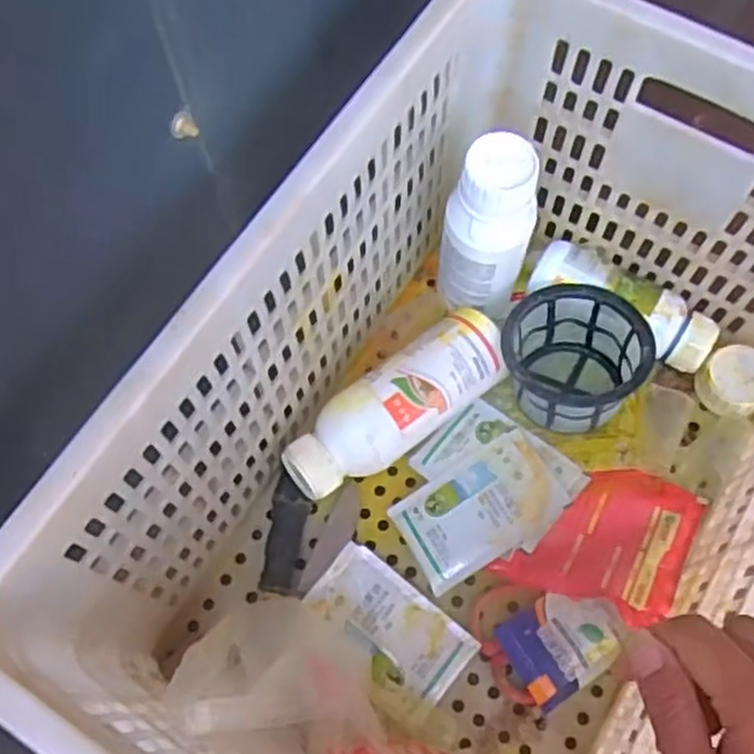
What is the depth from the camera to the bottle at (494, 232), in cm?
62.7
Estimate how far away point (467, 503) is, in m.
0.632
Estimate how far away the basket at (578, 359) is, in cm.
66.3
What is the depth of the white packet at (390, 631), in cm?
61.8
